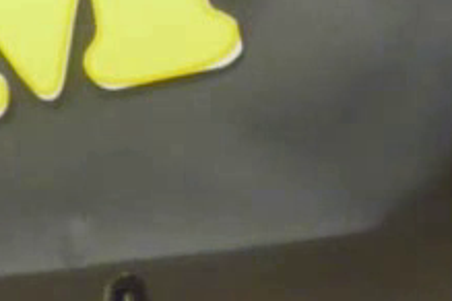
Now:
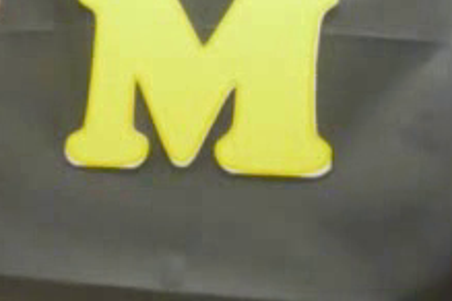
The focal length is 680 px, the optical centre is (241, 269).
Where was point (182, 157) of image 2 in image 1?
[49, 87]
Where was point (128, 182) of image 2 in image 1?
[0, 137]
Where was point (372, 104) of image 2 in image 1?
out of view
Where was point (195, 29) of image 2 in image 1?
out of view
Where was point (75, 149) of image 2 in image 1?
out of view
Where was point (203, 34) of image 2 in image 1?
out of view
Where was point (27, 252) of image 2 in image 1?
out of view
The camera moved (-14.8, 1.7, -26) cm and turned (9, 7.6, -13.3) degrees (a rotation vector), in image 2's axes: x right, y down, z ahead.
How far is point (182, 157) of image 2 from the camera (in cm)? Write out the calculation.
Same point in image 1: (49, 87)
Lens distortion: too large to triangulate
Estimated depth: about 88.4 cm
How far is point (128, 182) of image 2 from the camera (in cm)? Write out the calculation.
Same point in image 1: (0, 137)
Lens distortion: too large to triangulate
Estimated depth: about 89.3 cm
